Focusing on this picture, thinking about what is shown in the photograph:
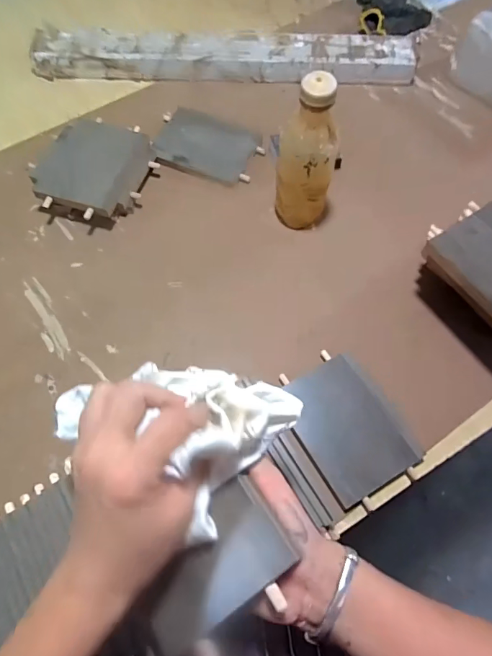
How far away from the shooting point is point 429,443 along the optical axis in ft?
1.667

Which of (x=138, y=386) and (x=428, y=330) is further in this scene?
(x=428, y=330)

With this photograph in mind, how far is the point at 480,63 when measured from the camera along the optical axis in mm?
750

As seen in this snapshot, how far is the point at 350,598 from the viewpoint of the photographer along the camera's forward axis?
0.261 meters

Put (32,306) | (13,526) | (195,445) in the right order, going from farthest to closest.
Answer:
(32,306)
(13,526)
(195,445)

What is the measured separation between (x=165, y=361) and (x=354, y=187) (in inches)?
15.57

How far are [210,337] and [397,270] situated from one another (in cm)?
28.3

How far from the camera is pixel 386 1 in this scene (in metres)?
0.915

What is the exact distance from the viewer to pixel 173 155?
68.6cm

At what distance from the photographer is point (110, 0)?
875 millimetres

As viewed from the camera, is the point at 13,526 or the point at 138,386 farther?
the point at 13,526

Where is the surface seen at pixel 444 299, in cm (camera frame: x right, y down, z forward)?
(26.8, -3.7, 59.0)

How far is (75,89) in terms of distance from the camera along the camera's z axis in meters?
0.778

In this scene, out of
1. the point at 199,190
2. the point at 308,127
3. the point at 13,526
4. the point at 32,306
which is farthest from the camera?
the point at 199,190

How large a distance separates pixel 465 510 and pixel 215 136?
143.1 cm

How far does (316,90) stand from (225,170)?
0.240m

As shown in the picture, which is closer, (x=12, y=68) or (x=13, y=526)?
(x=13, y=526)

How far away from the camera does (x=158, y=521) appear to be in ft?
0.804

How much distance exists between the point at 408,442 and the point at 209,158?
1.676ft

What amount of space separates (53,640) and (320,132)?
0.525 metres

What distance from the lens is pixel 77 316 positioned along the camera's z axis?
1.892 feet

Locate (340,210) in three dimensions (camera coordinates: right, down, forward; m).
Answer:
(0.144, -0.180, 0.672)

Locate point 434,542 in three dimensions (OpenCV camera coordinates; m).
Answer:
(0.620, 0.706, 1.395)
